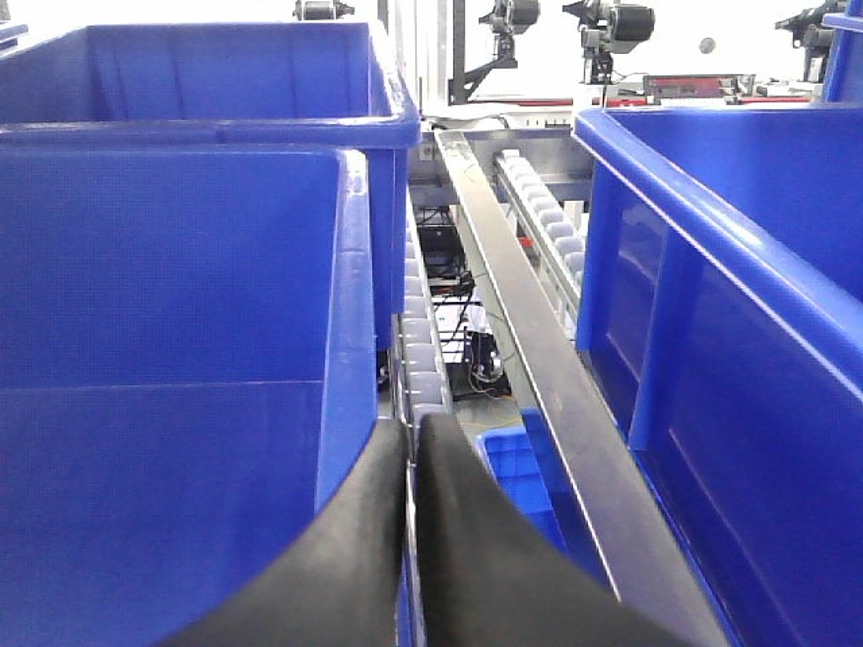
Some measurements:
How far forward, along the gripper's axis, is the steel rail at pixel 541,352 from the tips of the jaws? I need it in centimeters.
The steel rail at pixel 541,352: 28.5 centimeters.
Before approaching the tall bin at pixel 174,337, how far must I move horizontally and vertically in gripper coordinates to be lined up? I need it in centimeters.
The in-plane displacement from the gripper axis to the tall bin at pixel 174,337 amounts to 14.7 centimeters to the left and 10.8 centimeters down.
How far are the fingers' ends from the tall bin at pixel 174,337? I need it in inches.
Looks like 13.2 inches.
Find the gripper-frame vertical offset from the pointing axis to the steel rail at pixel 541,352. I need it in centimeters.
In the gripper frame, the vertical correction needed to align with the steel rail at pixel 541,352 is 12.2 centimeters down.
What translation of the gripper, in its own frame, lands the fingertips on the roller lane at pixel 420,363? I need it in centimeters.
You'd move 0.8 centimeters to the right, 15.3 centimeters down and 33.0 centimeters forward.
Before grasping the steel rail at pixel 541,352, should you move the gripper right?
Yes.
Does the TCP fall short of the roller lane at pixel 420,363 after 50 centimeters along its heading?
No.
